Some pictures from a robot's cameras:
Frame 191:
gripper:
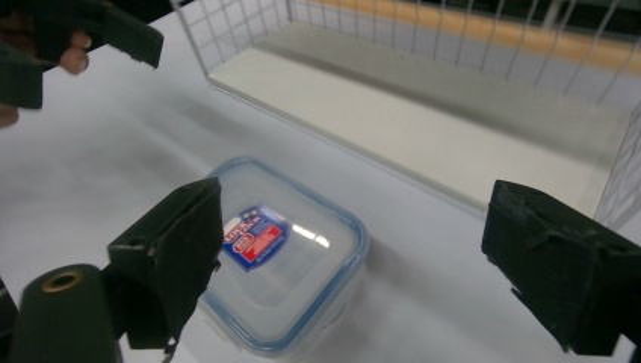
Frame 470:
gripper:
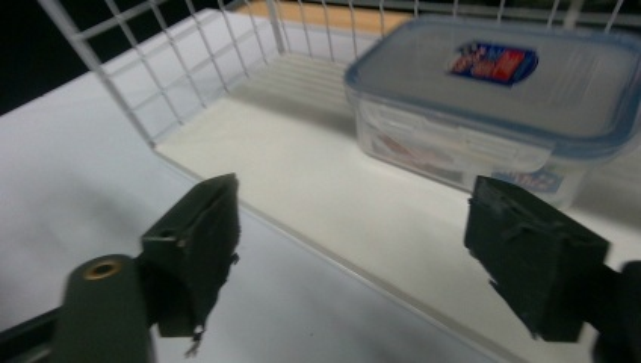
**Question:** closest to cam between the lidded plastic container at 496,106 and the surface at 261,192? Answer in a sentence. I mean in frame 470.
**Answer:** Between the lidded plastic container at 496,106 and the surface at 261,192, the one closer to the camera is the lidded plastic container at 496,106.

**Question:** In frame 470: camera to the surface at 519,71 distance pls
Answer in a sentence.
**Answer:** The camera depth at the surface at 519,71 is 15.0 cm.

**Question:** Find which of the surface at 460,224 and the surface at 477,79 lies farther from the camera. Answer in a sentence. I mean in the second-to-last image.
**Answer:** For the surface at 460,224 versus the surface at 477,79, the deeper object is the surface at 477,79.

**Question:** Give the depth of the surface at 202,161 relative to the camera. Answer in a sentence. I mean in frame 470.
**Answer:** The z-distance from the camera to the surface at 202,161 is 22.5 cm.

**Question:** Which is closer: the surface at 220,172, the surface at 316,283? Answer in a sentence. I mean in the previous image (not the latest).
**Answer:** Out of the surface at 220,172 and the surface at 316,283, closest to the camera is the surface at 316,283.

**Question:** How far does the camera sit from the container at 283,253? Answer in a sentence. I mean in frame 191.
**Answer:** The container at 283,253 lies at roughly 18.7 cm from the camera.

